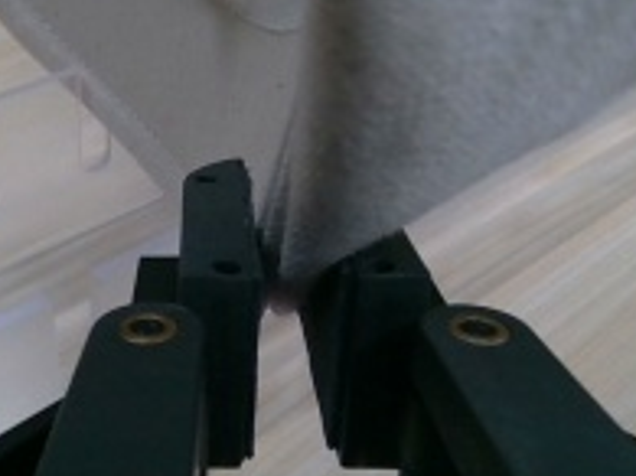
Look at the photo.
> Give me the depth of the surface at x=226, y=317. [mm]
Roughly 83 mm from the viewpoint.
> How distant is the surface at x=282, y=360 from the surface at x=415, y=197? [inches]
Approximately 5.3 in.
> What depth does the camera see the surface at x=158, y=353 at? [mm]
71 mm.
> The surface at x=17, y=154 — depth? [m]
0.190 m from the camera.
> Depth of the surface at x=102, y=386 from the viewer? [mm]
Close to 65 mm.
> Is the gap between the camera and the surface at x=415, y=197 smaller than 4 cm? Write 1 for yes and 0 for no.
0
